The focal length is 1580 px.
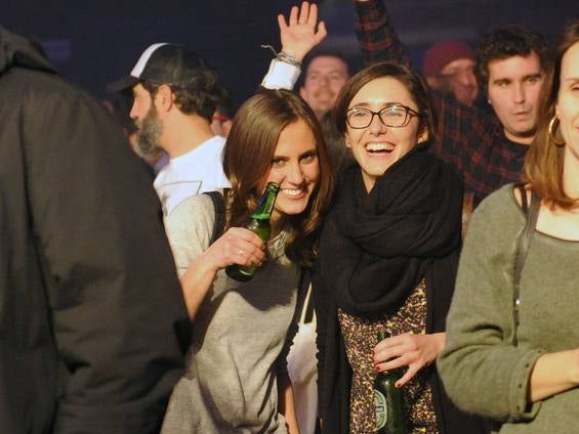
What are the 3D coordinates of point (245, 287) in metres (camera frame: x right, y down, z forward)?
(-0.13, 0.21, 4.78)

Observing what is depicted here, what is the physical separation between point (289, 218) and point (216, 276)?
0.35 meters

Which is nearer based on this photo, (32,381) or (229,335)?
(32,381)

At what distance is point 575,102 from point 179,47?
2.89 m

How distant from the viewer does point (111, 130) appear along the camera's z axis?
2.74m

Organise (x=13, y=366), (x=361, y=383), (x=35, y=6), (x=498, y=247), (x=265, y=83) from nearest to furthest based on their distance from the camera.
(x=13, y=366)
(x=498, y=247)
(x=361, y=383)
(x=265, y=83)
(x=35, y=6)

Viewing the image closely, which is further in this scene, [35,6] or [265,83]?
[35,6]

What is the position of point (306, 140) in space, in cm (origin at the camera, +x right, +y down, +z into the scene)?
(5, -23, 483)

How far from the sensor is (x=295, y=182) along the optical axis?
483cm

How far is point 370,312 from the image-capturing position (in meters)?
4.57

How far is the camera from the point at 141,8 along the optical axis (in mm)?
14516

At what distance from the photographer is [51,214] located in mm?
2649

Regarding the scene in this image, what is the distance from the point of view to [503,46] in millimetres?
5903

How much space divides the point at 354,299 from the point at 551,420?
124 cm

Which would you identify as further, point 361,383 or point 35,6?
point 35,6

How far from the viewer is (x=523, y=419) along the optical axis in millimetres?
3435

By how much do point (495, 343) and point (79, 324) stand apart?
1229mm

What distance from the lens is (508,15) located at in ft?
49.6

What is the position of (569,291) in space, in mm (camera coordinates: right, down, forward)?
(613, 163, 3459)

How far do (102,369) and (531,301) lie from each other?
4.05ft

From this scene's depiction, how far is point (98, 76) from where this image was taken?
14.6 m

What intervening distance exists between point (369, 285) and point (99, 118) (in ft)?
6.32

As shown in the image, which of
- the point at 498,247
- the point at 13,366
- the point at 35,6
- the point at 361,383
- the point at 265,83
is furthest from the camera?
the point at 35,6
